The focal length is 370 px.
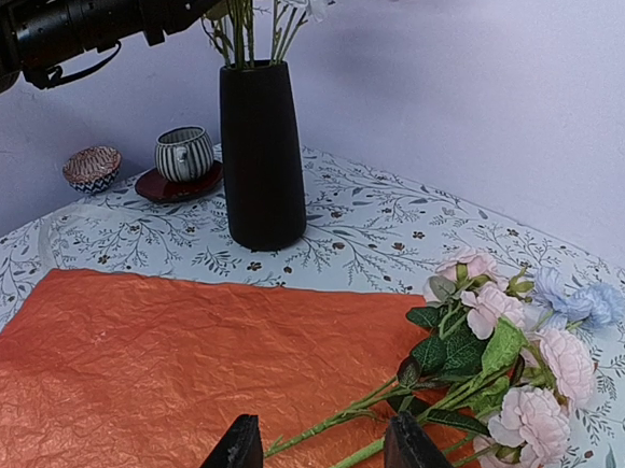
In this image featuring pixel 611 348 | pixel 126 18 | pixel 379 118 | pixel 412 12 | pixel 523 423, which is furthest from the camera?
pixel 379 118

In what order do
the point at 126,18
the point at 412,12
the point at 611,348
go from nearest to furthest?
the point at 126,18 < the point at 611,348 < the point at 412,12

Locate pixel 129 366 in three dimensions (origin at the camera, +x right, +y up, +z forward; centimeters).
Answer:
(-16.6, -11.9, 28.9)

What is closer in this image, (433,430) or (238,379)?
(433,430)

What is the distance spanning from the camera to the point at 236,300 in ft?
1.198

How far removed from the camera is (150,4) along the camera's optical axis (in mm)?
223

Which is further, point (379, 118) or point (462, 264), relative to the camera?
point (379, 118)

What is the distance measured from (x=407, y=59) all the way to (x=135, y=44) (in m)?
0.511

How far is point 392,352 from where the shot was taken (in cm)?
30.7

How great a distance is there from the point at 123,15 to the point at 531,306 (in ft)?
1.565

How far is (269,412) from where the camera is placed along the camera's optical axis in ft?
0.852

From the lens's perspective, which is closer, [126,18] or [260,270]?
[126,18]

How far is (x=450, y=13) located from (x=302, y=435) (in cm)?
53.6

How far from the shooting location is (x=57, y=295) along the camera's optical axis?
0.360 meters

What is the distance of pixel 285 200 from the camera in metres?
0.411

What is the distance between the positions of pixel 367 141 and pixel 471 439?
0.521 meters

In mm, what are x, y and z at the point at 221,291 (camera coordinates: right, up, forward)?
(-97, -60, 379)

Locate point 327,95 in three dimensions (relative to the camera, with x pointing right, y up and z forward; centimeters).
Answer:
(2.7, 25.9, 65.1)

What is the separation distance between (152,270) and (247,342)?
16.9 centimetres

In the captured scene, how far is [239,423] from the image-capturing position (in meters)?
0.085

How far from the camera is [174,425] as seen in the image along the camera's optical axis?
0.802 feet

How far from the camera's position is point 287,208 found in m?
0.418

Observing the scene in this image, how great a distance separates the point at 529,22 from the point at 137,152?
736 millimetres
